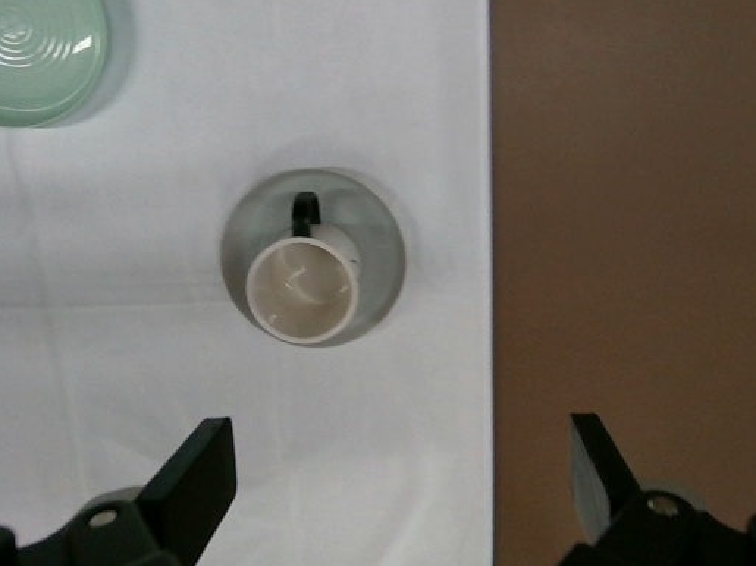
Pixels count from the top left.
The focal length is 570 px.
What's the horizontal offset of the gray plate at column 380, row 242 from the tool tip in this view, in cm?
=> Roughly 4.4 centimeters to the left for the gray plate at column 380, row 242.
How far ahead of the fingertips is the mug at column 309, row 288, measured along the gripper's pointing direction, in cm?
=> Roughly 41.4 centimeters.
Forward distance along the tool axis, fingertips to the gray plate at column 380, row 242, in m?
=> Still 0.410 meters.
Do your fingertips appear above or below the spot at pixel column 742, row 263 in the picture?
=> In the picture, the fingertips are below the spot at pixel column 742, row 263.
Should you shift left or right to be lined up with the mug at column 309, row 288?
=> Left for the mug at column 309, row 288.
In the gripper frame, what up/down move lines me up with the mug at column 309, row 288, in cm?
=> In gripper coordinates, the vertical correction needed to align with the mug at column 309, row 288 is 5.9 centimeters down.
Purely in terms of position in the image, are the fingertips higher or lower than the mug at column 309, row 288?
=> The fingertips are lower in the image.
